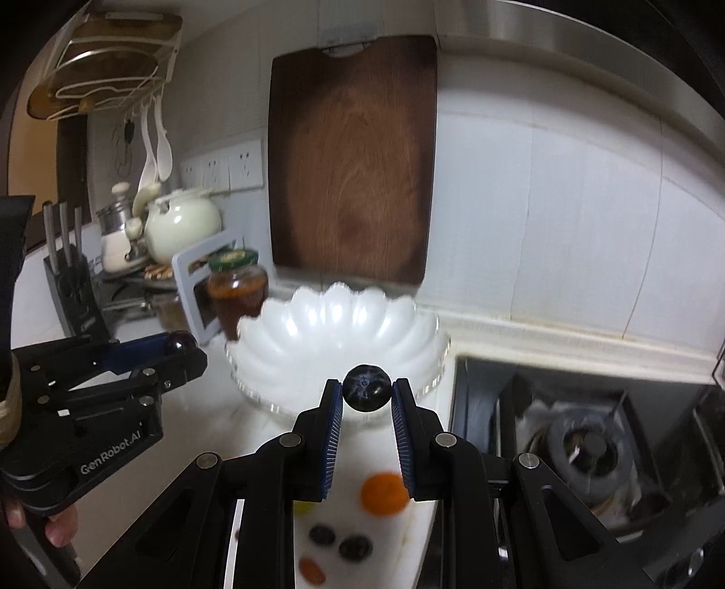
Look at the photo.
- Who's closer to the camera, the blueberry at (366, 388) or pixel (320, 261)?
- The blueberry at (366, 388).
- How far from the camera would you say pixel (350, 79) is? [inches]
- Roughly 11.7 in.
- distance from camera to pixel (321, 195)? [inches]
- Roughly 15.7 in.
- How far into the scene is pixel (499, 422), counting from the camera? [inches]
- Roughly 11.1 in.
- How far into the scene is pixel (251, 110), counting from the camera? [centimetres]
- Roughly 37.9 cm.
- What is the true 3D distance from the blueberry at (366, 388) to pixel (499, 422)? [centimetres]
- Roughly 24.4 cm.
